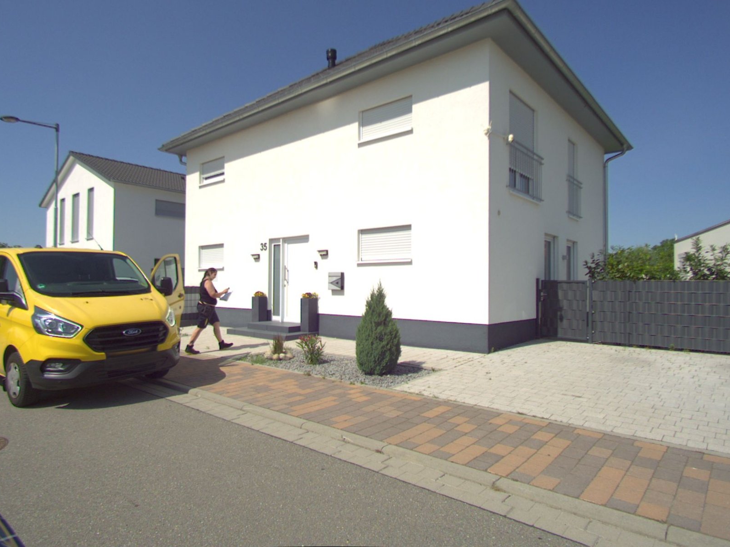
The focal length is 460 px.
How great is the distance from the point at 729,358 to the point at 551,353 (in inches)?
105

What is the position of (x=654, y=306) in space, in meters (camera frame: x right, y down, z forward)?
(5.37, 0.59, 8.90)

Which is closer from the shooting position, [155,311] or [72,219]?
[155,311]

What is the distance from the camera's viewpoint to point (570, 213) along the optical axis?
484 inches

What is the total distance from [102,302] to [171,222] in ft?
53.1

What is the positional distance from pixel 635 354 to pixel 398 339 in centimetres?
445

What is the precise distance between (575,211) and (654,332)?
4650 mm

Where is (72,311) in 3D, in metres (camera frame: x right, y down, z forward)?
(-3.43, 0.44, 5.08)

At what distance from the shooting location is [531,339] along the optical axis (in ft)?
32.4

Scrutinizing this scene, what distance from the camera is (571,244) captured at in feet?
41.6

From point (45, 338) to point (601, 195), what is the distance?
50.4 feet

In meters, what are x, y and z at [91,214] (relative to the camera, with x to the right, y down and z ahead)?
(-12.57, -2.61, 20.02)

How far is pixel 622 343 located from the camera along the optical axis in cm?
935

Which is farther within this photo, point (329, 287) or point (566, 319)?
point (329, 287)

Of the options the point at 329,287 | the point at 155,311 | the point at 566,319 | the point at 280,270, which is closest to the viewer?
the point at 155,311

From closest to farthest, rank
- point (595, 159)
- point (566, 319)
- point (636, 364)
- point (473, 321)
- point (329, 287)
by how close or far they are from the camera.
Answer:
point (636, 364)
point (473, 321)
point (566, 319)
point (329, 287)
point (595, 159)

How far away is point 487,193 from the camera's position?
843 centimetres

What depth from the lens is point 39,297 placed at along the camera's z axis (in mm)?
5157

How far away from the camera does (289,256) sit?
11.9 metres

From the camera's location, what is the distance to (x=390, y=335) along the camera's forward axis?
6781 mm

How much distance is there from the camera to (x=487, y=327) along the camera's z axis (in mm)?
8371

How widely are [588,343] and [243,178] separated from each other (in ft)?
31.6
